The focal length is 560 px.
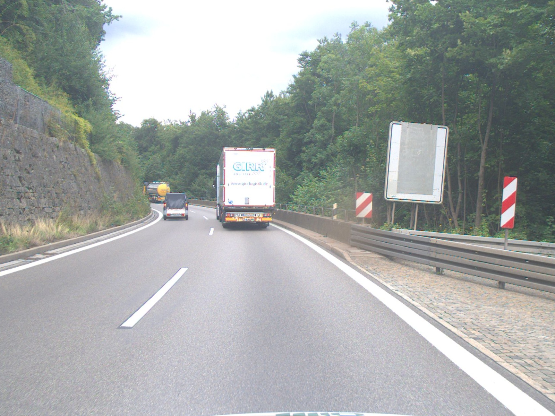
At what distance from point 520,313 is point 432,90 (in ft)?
59.7

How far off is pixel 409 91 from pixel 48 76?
2088 cm

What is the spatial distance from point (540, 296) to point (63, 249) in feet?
45.5

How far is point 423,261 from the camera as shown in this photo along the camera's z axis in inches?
534

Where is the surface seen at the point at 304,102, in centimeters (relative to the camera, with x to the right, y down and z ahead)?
(314, -1197, 6618)

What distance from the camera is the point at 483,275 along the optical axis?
38.3 ft

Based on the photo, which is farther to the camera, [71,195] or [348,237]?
[71,195]

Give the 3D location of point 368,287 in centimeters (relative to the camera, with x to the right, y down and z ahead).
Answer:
(165, 138, 1016)

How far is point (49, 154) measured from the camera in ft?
72.6

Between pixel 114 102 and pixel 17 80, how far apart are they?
65.4 feet

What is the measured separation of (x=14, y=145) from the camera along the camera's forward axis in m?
18.5

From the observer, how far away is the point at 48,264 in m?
13.8

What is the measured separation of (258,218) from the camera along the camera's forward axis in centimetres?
2716

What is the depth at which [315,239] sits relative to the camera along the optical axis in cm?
2123

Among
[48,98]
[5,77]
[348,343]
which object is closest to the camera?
[348,343]

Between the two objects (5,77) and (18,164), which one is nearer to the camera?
(18,164)

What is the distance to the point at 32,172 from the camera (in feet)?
64.9

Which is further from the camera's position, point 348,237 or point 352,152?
point 352,152

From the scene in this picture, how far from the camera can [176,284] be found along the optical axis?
1054 centimetres

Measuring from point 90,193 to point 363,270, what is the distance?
18.7m

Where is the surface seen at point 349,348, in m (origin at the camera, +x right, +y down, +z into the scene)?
(0.77, 1.45, 6.02)

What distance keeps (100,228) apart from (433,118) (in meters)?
17.2

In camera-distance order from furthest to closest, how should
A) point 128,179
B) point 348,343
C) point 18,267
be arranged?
1. point 128,179
2. point 18,267
3. point 348,343
